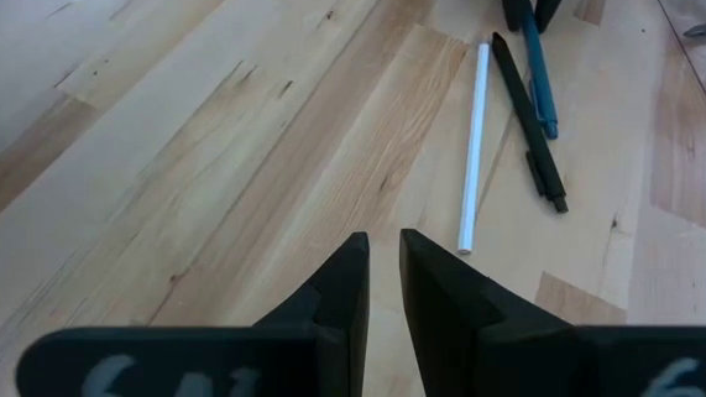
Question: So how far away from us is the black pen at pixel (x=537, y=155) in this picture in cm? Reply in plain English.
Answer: It's about 24.6 cm away.

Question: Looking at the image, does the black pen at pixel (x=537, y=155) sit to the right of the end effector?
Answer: yes

